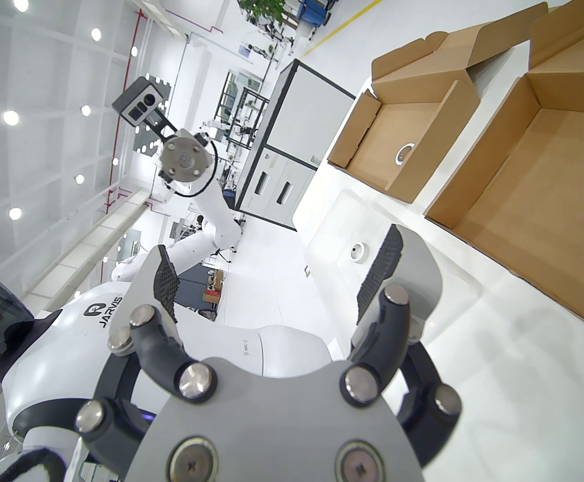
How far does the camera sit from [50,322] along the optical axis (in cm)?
37.3

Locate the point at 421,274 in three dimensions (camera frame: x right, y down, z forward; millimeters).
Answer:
(52, 15, 78)

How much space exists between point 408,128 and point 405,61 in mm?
245

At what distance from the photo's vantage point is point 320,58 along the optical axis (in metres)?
3.80

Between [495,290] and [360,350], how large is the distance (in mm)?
320

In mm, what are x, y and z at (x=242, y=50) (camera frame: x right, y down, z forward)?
(-871, -4364, 4979)

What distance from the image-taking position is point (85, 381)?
303mm

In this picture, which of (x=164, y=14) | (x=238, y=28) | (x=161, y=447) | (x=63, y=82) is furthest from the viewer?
(x=238, y=28)

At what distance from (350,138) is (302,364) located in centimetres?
62.2

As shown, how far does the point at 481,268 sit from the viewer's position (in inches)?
11.06

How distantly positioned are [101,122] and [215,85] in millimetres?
2687

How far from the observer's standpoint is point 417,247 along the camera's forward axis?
0.276 feet

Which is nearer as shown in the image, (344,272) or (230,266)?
(344,272)

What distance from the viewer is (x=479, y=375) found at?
0.25 meters

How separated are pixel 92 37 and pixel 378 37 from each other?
4.59 meters

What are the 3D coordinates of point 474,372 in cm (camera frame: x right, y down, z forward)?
(24.6, 17.3, 25.2)

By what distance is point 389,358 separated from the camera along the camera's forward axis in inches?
2.37

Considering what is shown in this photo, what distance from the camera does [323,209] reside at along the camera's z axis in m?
0.75

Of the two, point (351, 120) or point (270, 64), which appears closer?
point (351, 120)

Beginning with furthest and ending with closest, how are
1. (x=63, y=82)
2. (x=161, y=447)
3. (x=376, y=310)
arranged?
(x=63, y=82), (x=376, y=310), (x=161, y=447)

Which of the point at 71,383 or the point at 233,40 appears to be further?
the point at 233,40

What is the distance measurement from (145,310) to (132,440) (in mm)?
37

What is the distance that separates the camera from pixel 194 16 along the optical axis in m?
4.58
